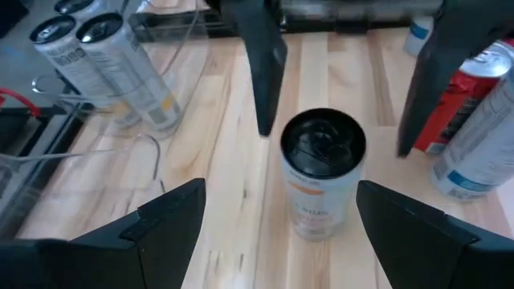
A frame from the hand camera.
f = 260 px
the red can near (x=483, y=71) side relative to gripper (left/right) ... right
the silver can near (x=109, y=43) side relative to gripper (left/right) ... left
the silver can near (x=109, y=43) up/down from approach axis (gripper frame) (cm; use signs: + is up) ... 6.5
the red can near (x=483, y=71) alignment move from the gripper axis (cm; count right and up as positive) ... 17.9, 4.1
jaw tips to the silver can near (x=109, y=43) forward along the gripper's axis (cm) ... 20.2
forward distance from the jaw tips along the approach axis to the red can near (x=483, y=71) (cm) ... 13.2
